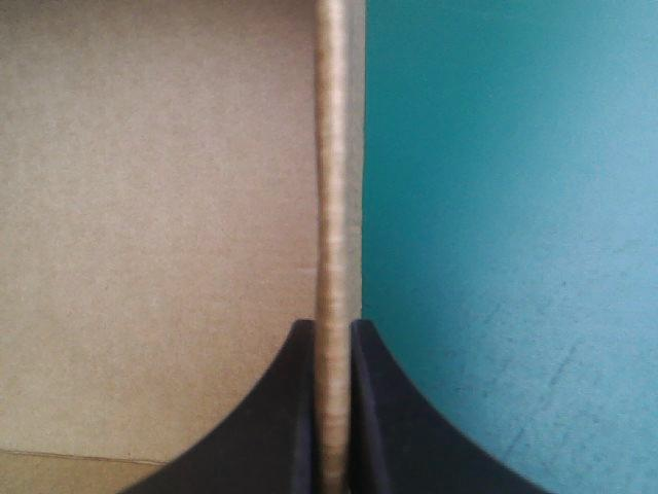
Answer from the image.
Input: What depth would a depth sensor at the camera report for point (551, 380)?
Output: 28.8 cm
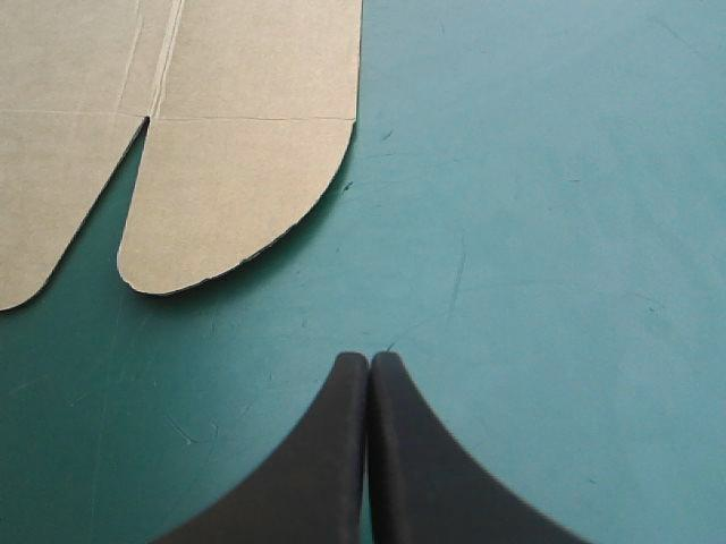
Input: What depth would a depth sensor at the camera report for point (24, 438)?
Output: 21.5 cm
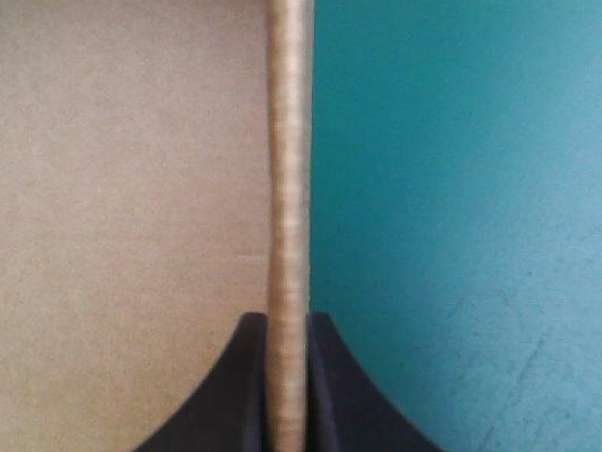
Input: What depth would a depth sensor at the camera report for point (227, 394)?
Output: 8.6 cm
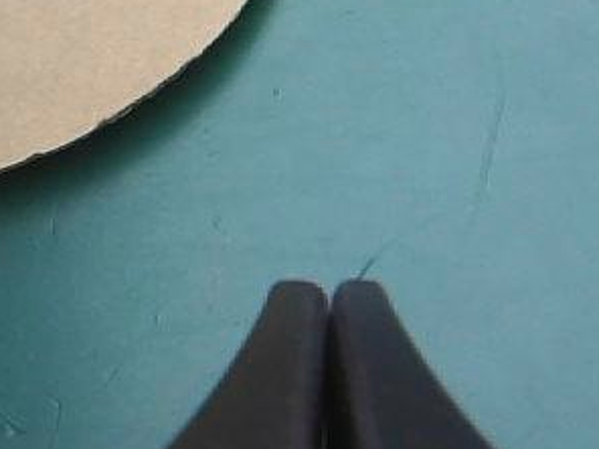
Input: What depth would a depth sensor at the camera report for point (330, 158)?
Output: 23.5 cm
